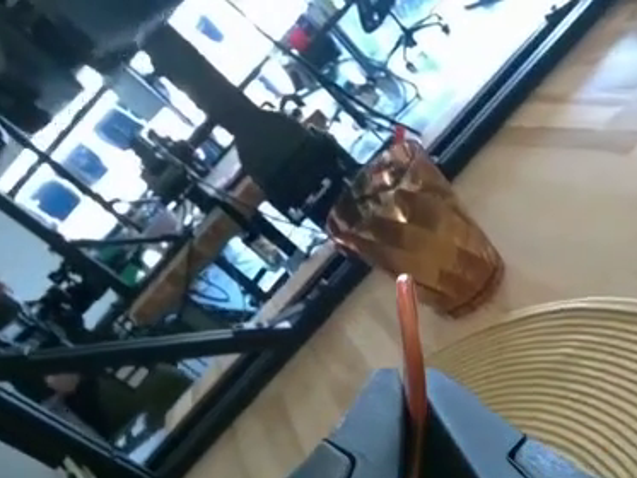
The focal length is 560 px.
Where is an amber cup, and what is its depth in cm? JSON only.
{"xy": [400, 222], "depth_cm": 36.0}
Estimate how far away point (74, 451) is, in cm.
54.0
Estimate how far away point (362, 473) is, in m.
0.066
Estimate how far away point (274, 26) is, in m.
3.573
